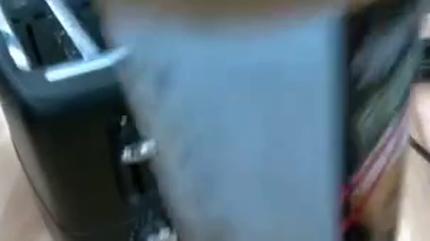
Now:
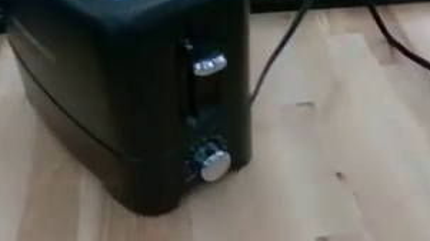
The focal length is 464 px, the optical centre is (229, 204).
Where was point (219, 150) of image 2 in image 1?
[165, 230]
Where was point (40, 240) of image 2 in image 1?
out of view
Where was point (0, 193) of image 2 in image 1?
out of view
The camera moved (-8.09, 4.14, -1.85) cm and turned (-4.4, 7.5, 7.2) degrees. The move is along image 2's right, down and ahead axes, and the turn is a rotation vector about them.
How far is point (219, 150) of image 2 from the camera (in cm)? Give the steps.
Match in image 1: (165, 230)
Lens distortion: small
Corrected for the turn = (165, 230) rotated by (4.4, -7.5, -7.2) degrees = (104, 206)
Parallax in x = 104 − 219 = -115 px
Pixels from centre = 104 − 229 = -125 px
Depth = (focal length × move right − pixels from centre × move ahead) ÷ parallax = (464 × (-8.09) − (-125) × (-1.85)) ÷ (-115) = (-3753.76 − 231.25) ÷ (-115) = -3985.01 ÷ (-115) = 34.7 cm
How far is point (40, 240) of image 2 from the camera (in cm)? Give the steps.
Match in image 1: out of view, so can't triangulate
Depth ≈ 34.8 cm
